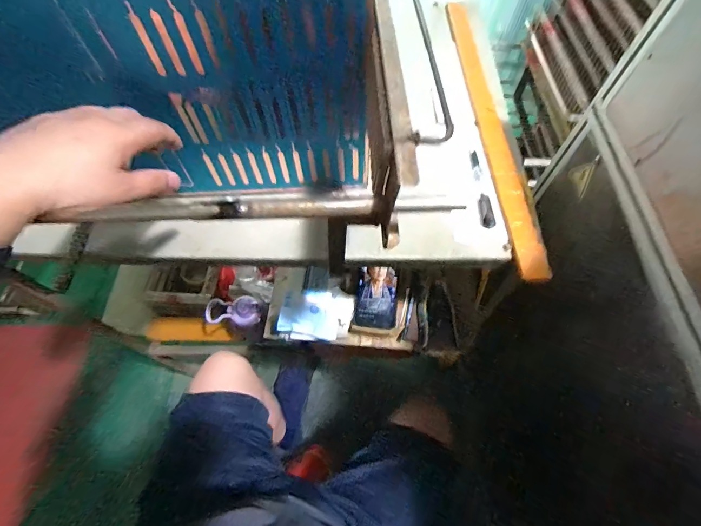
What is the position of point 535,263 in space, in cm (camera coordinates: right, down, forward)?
(22.0, 0.0, 40.7)

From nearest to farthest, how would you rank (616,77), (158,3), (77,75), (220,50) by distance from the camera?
(158,3)
(220,50)
(616,77)
(77,75)

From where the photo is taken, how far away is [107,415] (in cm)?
100.2

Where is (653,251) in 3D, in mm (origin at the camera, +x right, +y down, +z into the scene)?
(302, -11, 342)

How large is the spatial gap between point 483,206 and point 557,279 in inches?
6.50

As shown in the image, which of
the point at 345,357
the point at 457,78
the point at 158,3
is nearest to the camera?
the point at 158,3

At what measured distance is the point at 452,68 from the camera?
1.917ft

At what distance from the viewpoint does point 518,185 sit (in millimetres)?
456

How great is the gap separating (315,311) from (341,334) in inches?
2.68

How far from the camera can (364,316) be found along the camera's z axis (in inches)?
23.52

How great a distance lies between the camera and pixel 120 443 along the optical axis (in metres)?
0.985

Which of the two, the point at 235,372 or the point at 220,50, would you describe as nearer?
the point at 220,50

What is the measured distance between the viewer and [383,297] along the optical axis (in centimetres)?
60.7

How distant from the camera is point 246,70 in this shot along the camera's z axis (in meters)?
0.349

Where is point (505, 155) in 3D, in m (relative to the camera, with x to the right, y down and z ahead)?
(0.221, -0.153, 0.490)

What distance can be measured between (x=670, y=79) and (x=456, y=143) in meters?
0.237

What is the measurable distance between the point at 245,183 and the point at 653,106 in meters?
0.466

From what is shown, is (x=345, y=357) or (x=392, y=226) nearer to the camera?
(x=392, y=226)

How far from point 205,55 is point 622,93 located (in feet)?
1.458

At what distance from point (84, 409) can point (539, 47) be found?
1466 mm

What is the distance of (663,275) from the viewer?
333mm

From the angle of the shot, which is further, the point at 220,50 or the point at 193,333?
the point at 193,333

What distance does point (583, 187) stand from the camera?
1.495ft
